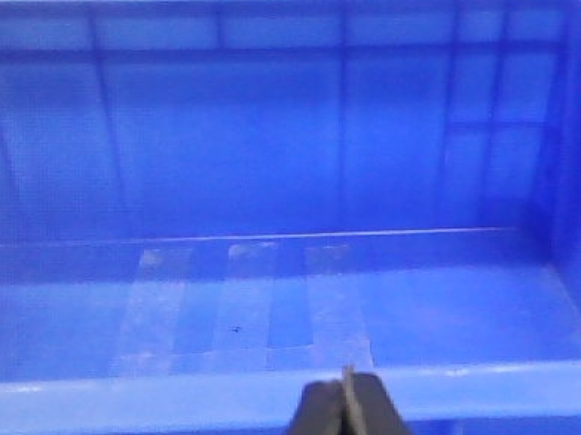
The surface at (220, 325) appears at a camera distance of 0.41m.
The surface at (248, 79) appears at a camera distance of 0.43m.
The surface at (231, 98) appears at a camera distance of 0.43m.
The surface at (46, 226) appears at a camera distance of 0.48m.
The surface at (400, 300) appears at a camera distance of 0.43m.
